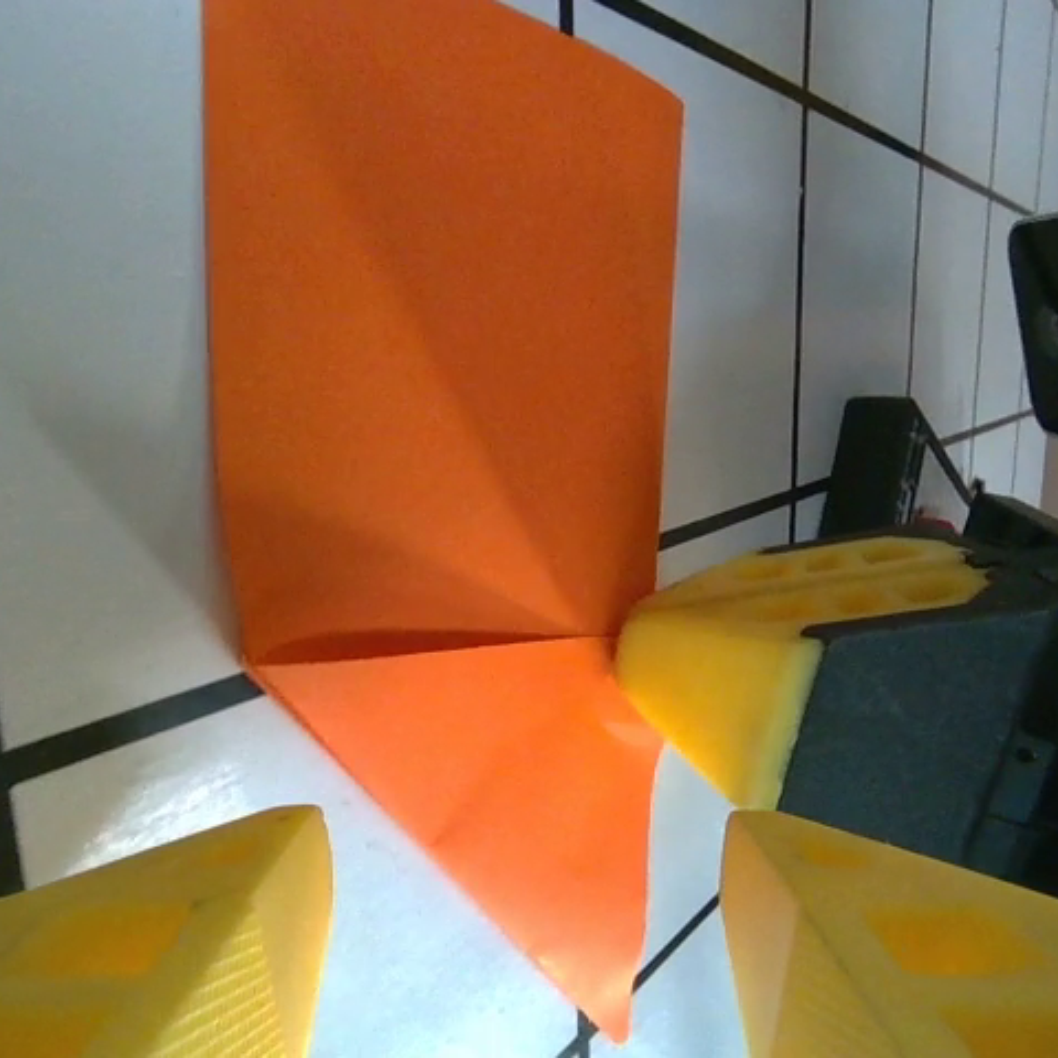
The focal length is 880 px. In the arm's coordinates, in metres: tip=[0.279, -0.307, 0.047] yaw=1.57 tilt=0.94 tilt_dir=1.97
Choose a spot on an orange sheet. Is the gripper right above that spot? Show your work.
Orange sheet: at (441, 181)
Spot straight below the gripper: (302, 765)
Error right in the image ≈ 0.026 m
Error up in the image ≈ 0.079 m
Image right, in the arm's axes = (cos(yaw), sin(yaw)) = (cos(1.57), sin(1.57)) = (0.001, 1.000)
Image up, in the arm's axes = (-sin(yaw), cos(yaw)) = (-1.000, 0.001)
Move = error right × image right + error up × image up = 0.026 × (0.001, 1.000) + 0.079 × (-1.000, 0.001) = (-0.079, 0.026) m
Target = tip + move = (0.279, -0.307) + (-0.079, 0.026) = (0.200, -0.281) m
Distance to move = √((-0.079)² + 0.026²) = 0.083 m
Lined up (within 0.02 m)? 0.083 ≥ 0.02, so no
